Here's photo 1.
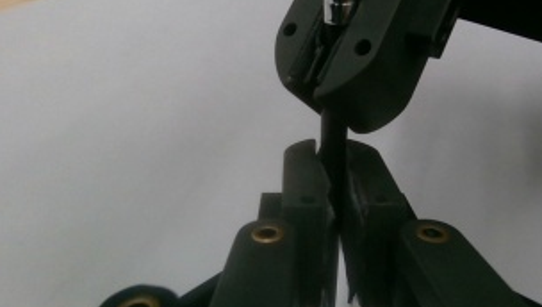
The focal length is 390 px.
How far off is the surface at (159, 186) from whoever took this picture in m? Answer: 0.227m
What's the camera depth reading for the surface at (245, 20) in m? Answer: 0.386m
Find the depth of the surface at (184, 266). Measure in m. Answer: 0.192m
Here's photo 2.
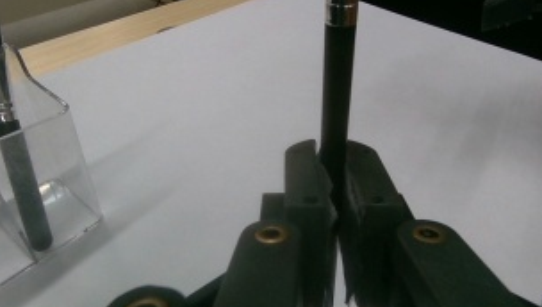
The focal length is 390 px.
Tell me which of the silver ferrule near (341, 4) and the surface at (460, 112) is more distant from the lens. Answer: the surface at (460, 112)
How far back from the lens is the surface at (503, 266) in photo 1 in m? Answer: 0.201m
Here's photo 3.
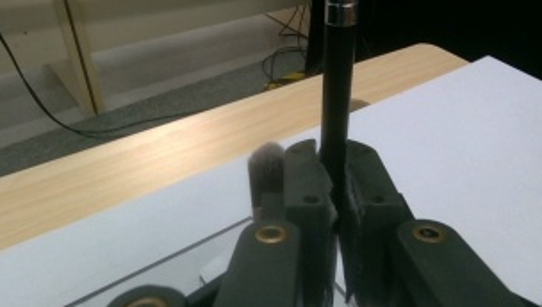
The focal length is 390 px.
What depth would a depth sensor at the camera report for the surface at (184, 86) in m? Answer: 1.702m
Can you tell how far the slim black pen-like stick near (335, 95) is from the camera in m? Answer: 0.085m
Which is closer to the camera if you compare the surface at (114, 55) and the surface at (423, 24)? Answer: the surface at (423, 24)
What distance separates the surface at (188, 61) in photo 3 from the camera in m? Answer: 1.767m
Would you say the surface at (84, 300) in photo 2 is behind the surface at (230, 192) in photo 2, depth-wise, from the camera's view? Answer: no
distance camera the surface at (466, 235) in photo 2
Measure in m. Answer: 0.259m
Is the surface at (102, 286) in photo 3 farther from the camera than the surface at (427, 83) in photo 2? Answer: no
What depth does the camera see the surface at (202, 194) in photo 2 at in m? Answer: 0.271m
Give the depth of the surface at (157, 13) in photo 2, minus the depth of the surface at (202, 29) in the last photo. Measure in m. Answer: -1.242m
